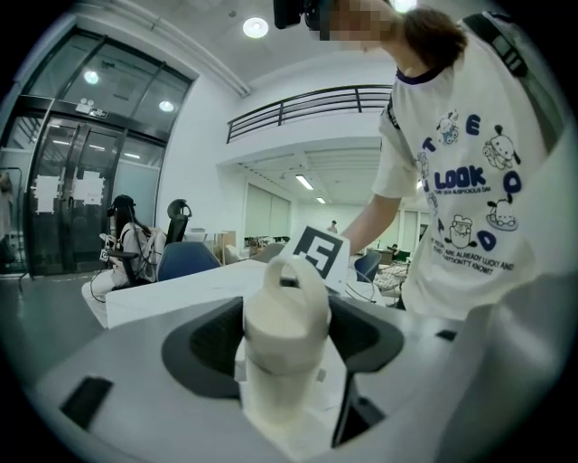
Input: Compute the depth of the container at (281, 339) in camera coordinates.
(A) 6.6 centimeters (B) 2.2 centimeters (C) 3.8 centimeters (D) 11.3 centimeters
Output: A
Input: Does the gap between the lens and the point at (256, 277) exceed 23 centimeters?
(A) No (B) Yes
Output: B
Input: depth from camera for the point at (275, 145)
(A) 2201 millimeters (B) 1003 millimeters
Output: A
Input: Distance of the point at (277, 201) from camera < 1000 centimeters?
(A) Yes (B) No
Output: A
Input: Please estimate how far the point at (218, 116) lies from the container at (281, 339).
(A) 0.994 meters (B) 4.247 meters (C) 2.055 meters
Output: B
